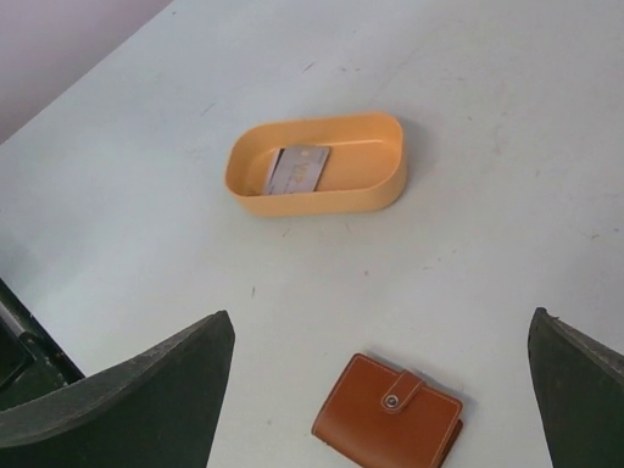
viewer distance to the yellow tray	21.8 inches.
range the card holder at x=389, y=422 to the yellow tray at x=360, y=185	9.9 inches.
the card holder grip opening	4.1 inches.
the card holder camera range	16.3 inches.
